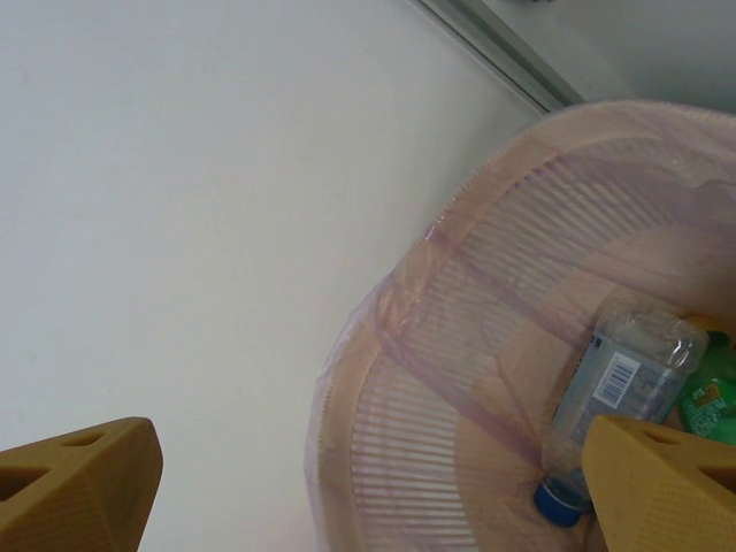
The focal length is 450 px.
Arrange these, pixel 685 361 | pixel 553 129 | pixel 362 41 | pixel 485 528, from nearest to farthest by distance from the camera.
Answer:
pixel 553 129
pixel 685 361
pixel 485 528
pixel 362 41

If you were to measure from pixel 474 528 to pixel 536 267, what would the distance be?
167 mm

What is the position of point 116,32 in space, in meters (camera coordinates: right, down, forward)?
(-0.205, -0.197, 0.365)

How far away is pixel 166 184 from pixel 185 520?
1.414 ft

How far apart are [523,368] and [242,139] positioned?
324 mm

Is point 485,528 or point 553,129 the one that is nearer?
point 553,129

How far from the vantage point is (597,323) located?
299 mm

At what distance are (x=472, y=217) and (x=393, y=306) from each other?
0.222ft

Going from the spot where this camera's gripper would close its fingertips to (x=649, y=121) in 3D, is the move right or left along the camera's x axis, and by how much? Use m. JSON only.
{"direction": "right", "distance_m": 0.105}

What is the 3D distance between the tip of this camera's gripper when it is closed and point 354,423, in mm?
192

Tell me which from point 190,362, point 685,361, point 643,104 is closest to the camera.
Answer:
point 643,104

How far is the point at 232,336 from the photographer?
0.506 meters

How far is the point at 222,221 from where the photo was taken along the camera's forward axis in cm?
45.4

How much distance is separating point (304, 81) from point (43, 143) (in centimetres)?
23.1

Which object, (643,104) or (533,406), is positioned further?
(533,406)

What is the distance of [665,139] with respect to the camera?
16.9 centimetres

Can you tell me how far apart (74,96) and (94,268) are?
0.152 meters

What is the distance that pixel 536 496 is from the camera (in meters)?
0.326

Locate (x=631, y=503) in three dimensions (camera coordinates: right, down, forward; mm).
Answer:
(46, 40, 78)

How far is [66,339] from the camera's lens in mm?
438

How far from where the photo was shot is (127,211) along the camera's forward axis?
41.6cm

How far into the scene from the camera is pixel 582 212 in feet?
0.805

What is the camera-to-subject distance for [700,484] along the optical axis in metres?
0.064

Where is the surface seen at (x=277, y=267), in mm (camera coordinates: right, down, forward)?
(-100, -8, 497)

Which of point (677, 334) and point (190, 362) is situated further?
point (190, 362)

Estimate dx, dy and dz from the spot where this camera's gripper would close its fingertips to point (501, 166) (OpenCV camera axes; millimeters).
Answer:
(66, -89, 133)

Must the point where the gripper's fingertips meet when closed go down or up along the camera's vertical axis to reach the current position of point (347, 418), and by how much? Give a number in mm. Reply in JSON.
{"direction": "down", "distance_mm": 53}
